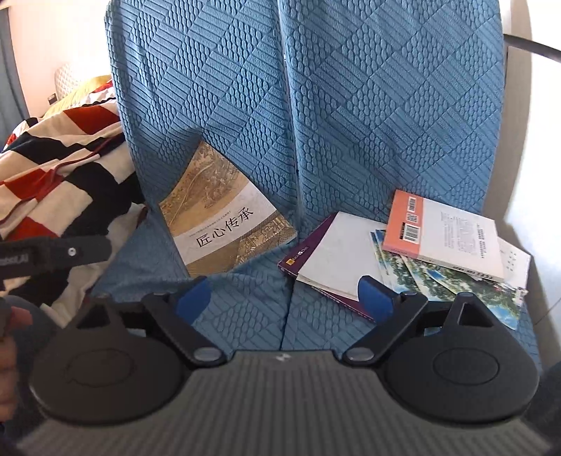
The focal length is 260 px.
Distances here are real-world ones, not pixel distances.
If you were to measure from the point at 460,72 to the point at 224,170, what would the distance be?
429 mm

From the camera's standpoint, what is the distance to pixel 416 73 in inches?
11.22

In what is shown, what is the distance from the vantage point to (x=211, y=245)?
17.00 inches

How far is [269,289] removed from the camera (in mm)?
376

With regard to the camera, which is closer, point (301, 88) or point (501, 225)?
point (301, 88)

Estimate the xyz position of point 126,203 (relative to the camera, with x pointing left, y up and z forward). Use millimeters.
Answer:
(316, 35, 446)

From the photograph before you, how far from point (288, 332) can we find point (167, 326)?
271 millimetres

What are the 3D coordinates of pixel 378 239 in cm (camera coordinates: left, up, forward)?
(-14.0, -2.7, 37.6)

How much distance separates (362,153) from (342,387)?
1.213 feet

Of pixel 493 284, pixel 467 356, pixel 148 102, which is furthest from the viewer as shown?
pixel 148 102

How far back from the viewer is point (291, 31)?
11.18 inches

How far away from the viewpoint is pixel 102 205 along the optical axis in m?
0.394

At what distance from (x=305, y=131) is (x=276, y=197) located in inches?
5.54

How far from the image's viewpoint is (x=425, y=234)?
344 millimetres

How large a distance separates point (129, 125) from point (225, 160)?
218 millimetres

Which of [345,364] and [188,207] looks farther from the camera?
[188,207]

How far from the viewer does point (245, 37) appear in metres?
0.315

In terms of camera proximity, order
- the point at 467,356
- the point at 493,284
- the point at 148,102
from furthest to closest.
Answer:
the point at 148,102
the point at 493,284
the point at 467,356

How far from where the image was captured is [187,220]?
46.8cm

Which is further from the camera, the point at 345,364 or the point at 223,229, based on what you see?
the point at 223,229

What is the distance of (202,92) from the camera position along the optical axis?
378mm

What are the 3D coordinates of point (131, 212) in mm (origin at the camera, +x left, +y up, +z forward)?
(310, 19, 458)

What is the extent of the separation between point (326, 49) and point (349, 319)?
0.353 m
